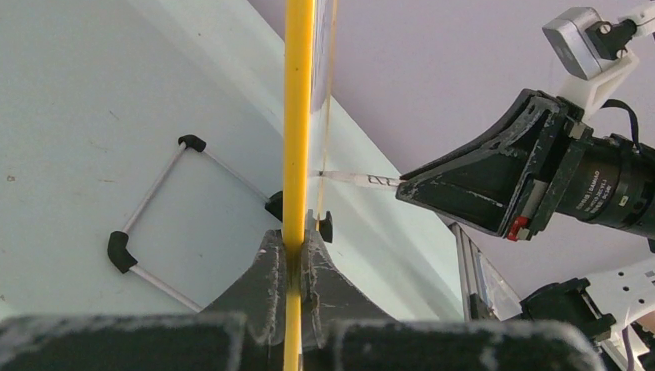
| the point at (208,159) camera distance | 378 millimeters |
| the point at (90,253) camera distance | 239 millimeters |
| the point at (118,276) camera distance | 245 millimeters |
| the point at (144,262) camera distance | 264 millimeters |
| the point at (511,181) camera distance | 315 millimeters |
| the point at (415,248) camera distance | 636 millimeters |
